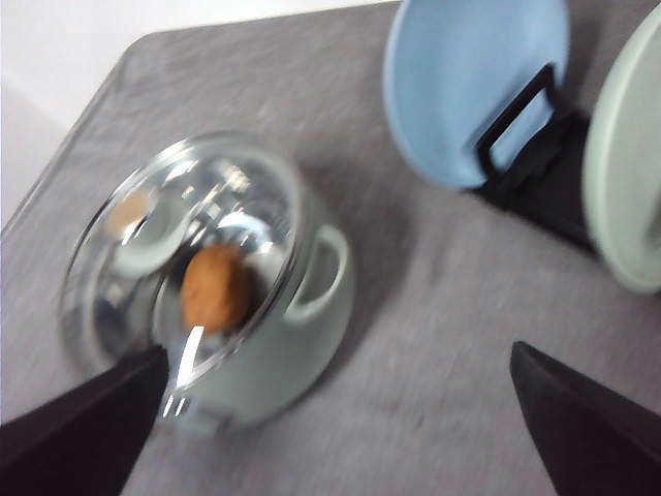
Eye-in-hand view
Prompt: What is the depth value of the potato @ (217, 278), in centimeters?
Response: 41.5 cm.

Prompt: What's the length of the vector from the blue plate @ (460, 56) to the potato @ (217, 278), in centimeters?
Response: 29.1 cm.

Prompt: What gripper opening do I need for the potato @ (217, 278), in centimeters?
Response: 6.0 cm.

Prompt: Let me know the depth of the blue plate. Answer in centimeters.
Response: 41.3 cm.

